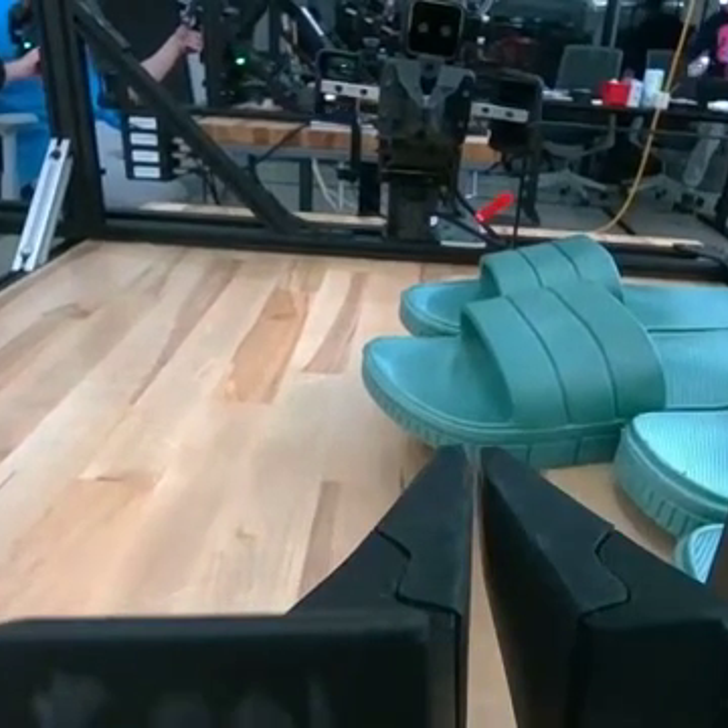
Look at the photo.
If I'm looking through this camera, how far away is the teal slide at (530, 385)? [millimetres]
336 mm
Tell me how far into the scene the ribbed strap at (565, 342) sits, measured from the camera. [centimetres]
34.9 cm
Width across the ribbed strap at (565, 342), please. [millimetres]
84 mm
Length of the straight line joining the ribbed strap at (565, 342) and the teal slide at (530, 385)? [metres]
0.032 m
